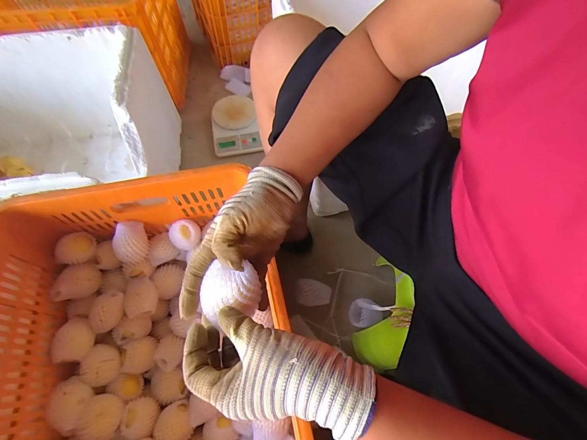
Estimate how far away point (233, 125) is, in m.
0.846
